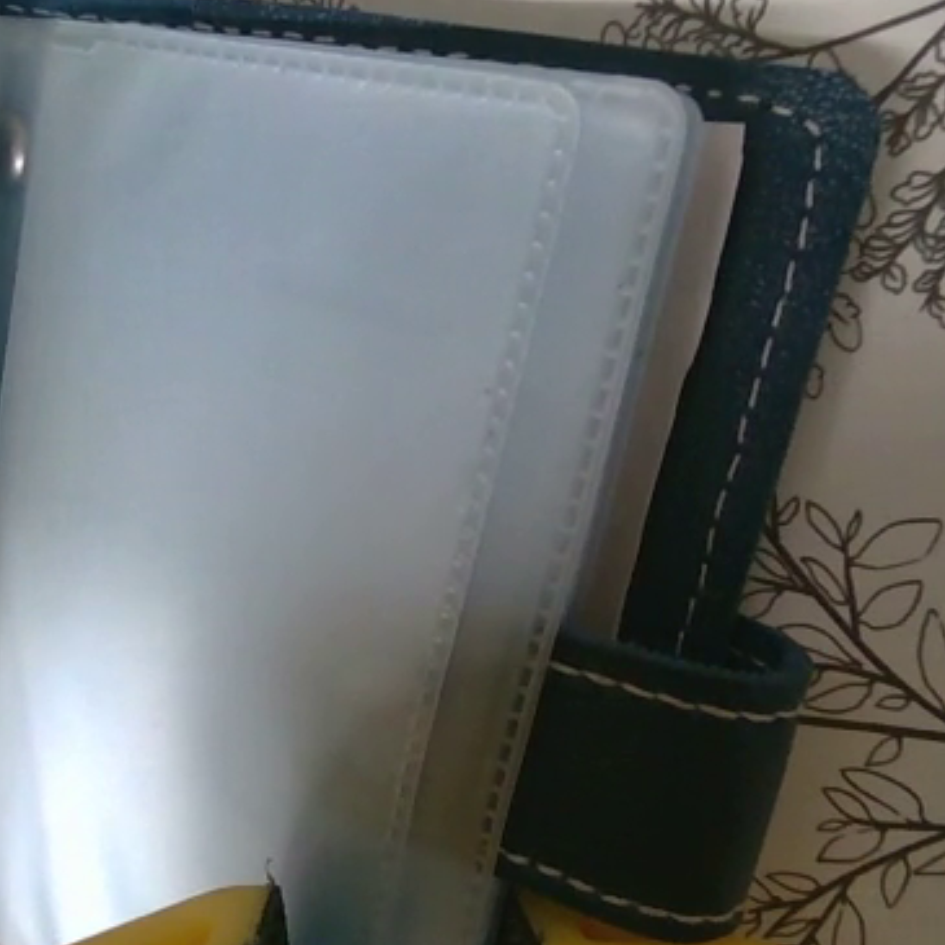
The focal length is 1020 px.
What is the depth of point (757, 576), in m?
0.083
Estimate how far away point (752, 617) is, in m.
0.084
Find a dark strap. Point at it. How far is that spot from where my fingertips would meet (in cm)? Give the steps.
Where the fingertips would meet: at (393, 928), depth ≈ 9.3 cm
Dark strap: at (658, 752), depth ≈ 7.2 cm
Forward = object depth - fingertip depth = 7.2 - 9.3 = -2.1 cm
Right of the fingertips ≈ 1.9 cm
Down from the fingertips ≈ -2.1 cm
Straight-line distance = sqrt(forward^2 + right^2 + down^2) = sqrt((-2.1)^2 + 1.9^2 + (-2.1)^2) = 3.5 cm
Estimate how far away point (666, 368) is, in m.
0.074
